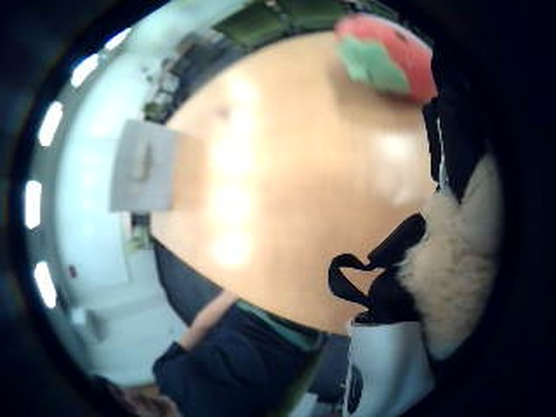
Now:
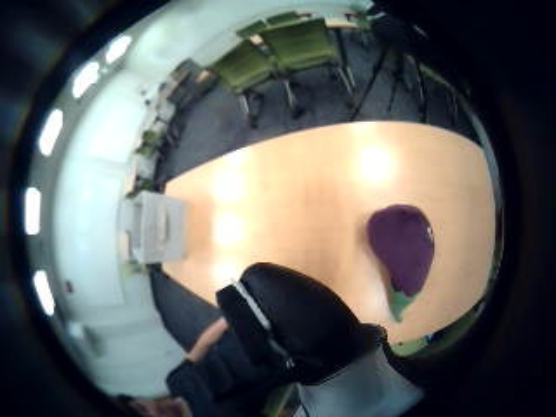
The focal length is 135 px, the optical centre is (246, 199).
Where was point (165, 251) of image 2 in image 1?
[142, 194]
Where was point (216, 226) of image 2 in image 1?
[216, 143]
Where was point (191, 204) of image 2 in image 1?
[185, 131]
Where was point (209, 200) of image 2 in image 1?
[208, 114]
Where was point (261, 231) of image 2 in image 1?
[303, 122]
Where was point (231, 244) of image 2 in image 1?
[242, 160]
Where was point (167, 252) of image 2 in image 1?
[144, 197]
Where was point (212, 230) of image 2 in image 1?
[210, 151]
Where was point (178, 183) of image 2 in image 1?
[172, 120]
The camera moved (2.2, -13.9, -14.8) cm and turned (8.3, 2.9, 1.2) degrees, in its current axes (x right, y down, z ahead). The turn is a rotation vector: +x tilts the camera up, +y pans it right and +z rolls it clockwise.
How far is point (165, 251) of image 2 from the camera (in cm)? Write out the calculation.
In image 1: (142, 194)
Lens distortion: too large to triangulate
Estimated depth: about 39.9 cm
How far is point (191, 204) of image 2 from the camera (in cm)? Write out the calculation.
In image 1: (185, 131)
Lens distortion: too large to triangulate
Estimated depth: about 45.8 cm
